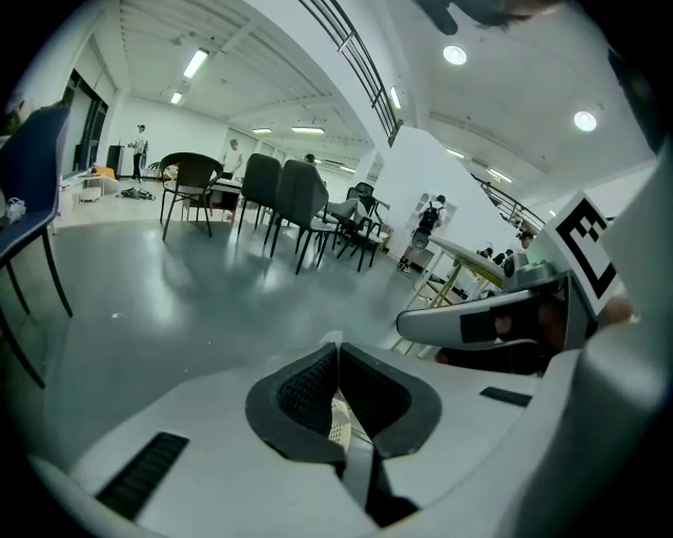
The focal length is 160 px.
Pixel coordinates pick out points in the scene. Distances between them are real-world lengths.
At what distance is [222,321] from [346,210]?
5.801 feet

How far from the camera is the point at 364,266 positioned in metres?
2.328

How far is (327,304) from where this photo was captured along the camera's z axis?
1144 millimetres

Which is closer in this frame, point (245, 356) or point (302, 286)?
point (245, 356)

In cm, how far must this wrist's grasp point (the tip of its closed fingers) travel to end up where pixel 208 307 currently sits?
88.1

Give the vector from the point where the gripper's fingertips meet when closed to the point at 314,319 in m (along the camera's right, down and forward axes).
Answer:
(-0.136, 0.292, 0.831)

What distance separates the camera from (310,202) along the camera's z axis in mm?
1038

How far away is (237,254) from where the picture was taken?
47.82 inches

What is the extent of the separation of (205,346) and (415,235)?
341.0cm

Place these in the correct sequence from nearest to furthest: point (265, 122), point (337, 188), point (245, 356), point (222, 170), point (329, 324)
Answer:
point (245, 356) < point (329, 324) < point (222, 170) < point (265, 122) < point (337, 188)

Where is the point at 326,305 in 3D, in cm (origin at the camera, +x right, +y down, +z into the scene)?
(-6.7, 30.0, 112.6)

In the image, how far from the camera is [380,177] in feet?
14.072

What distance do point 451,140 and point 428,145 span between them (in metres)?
4.009

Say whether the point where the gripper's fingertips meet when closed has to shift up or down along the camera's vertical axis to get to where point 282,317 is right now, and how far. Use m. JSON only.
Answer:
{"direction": "down", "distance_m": 0.253}

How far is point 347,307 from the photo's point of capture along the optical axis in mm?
1207

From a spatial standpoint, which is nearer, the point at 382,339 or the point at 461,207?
the point at 382,339

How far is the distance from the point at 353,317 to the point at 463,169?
4786 mm

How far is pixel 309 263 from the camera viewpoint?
1667 millimetres

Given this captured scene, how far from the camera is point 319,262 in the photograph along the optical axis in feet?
5.401

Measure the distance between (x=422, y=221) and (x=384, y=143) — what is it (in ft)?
8.111

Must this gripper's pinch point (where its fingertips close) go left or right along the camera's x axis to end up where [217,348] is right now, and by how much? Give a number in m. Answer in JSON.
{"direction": "left", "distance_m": 0.502}

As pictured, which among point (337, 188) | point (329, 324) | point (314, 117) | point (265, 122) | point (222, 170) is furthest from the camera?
point (337, 188)

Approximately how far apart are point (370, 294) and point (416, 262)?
313.8 centimetres

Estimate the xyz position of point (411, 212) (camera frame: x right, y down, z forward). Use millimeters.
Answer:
(2046, -1382, 3938)

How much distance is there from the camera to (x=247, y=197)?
136.4cm

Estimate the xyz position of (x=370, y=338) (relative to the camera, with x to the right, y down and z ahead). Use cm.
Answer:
(22.9, 49.2, 97.1)

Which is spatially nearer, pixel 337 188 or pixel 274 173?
pixel 274 173
